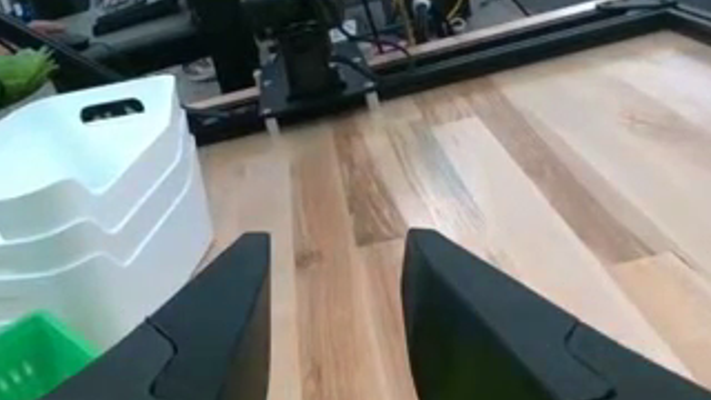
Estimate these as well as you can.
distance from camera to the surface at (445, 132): 0.660 m
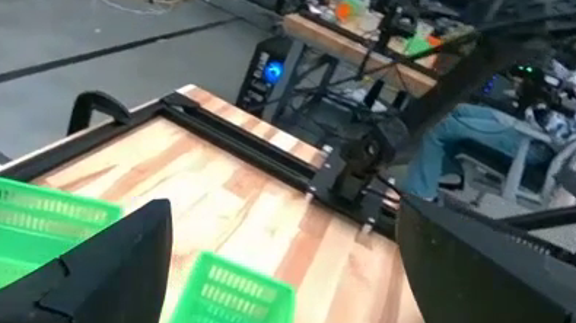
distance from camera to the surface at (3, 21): 2.893 m
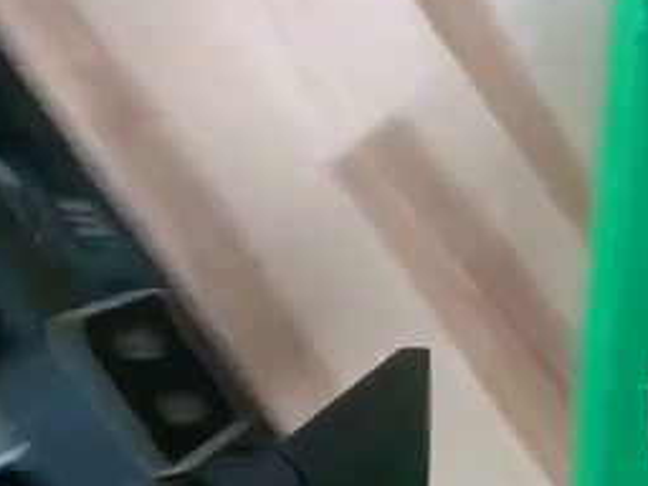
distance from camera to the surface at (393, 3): 0.210 m
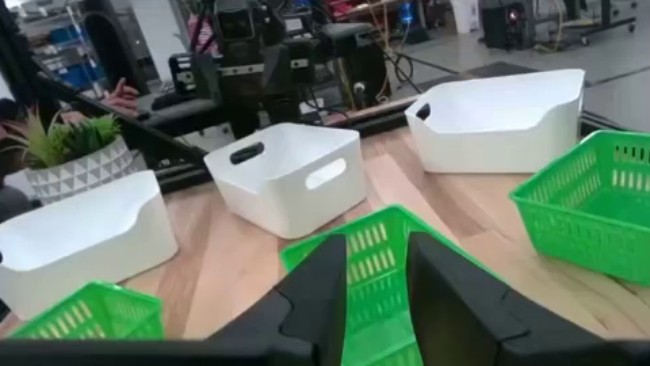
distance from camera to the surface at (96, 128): 0.608 m
